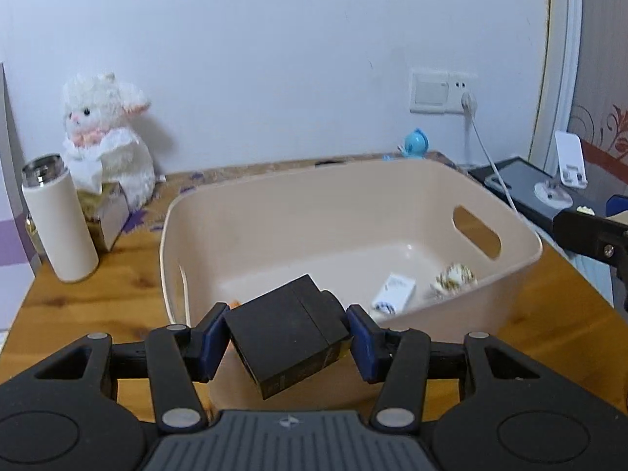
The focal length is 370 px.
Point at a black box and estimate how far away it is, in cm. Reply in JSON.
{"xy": [292, 332], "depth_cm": 12.8}
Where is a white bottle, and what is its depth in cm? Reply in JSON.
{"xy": [48, 186], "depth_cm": 33.0}
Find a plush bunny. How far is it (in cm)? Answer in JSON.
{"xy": [102, 149], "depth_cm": 47.1}
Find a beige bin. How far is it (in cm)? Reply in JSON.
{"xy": [355, 224], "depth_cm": 40.5}
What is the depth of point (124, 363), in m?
0.090
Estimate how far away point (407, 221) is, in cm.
41.4
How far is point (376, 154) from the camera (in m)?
0.703
